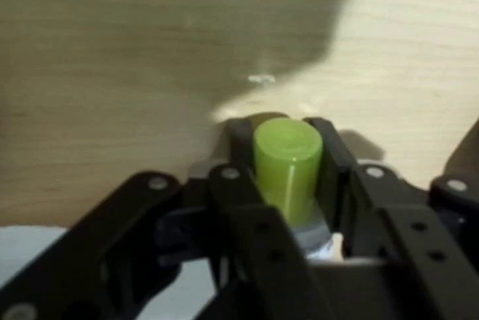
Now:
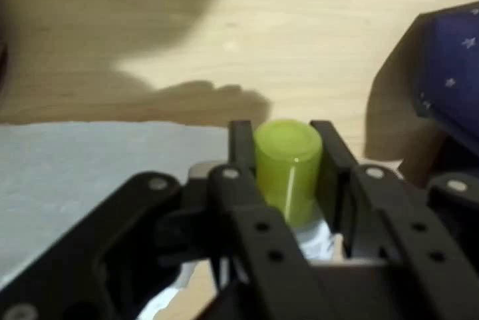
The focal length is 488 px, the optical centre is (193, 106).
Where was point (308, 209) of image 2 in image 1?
moved
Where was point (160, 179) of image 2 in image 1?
on the gripper
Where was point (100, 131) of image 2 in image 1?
hidden
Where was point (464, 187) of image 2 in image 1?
on the gripper
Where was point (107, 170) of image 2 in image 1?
hidden
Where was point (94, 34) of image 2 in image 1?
[81, 118]
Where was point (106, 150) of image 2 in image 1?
hidden
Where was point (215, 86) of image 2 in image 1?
hidden
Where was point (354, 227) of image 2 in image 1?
on the gripper
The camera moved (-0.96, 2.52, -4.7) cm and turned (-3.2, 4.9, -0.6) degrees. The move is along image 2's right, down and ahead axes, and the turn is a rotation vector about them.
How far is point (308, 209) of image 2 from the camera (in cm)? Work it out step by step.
In image 1: it moved, so can't triangulate
Estimated depth ≈ 15.6 cm
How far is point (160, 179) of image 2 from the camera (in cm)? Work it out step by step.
In image 1: it moves with the camera, so can't triangulate
Estimated depth ≈ 12.2 cm
